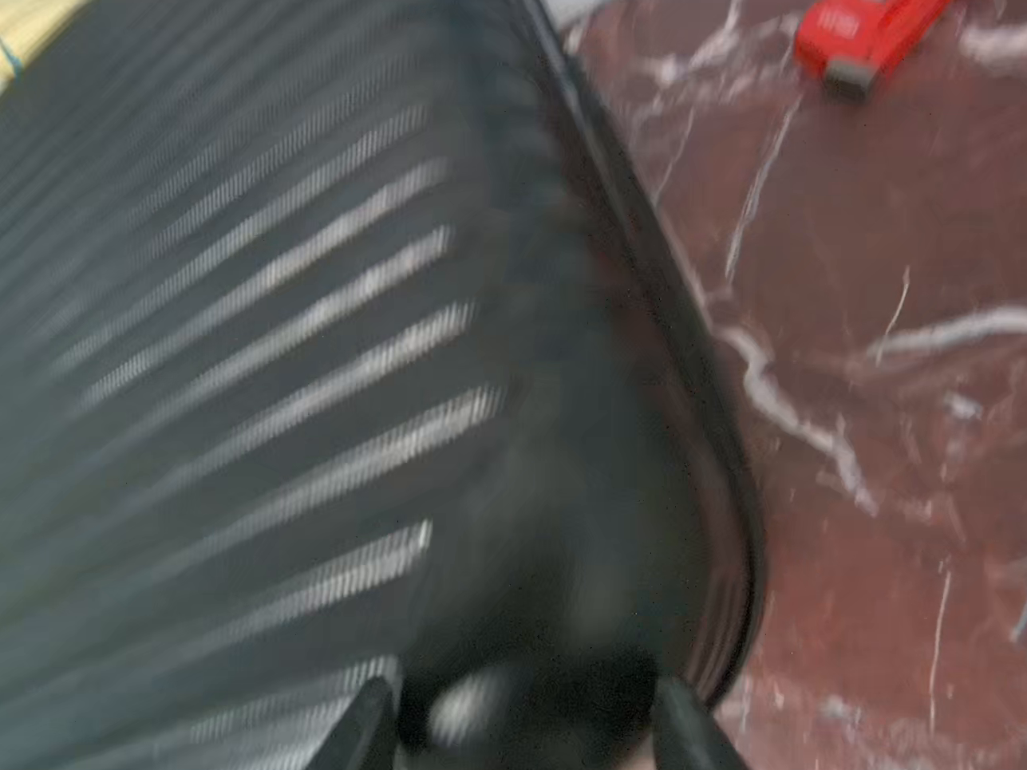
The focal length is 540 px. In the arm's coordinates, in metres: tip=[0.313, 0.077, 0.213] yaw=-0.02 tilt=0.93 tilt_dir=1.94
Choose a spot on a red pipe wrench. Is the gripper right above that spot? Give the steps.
Red pipe wrench: at (856, 34)
Where the gripper would land: (713, 655)
Gap right in the image ≈ 0.116 m
Gap up in the image ≈ 0.301 m
Image right, in the arm's axes = (cos(yaw), sin(yaw)) = (cos(-0.02), sin(-0.02)) = (1.000, -0.020)
Image up, in the arm's axes = (-sin(yaw), cos(yaw)) = (0.020, 1.000)
Move = gap right · image right + gap up · image up = 0.116 · (1.000, -0.020) + 0.301 · (0.020, 1.000) = (0.122, 0.299) m
New position = tip + move = (0.313, 0.077) + (0.122, 0.299) = (0.435, 0.376) m
Length of the move = √(0.122² + 0.299²) = 0.323 m
Lined up (within 0.02 m)? 0.323 ≥ 0.02, so no
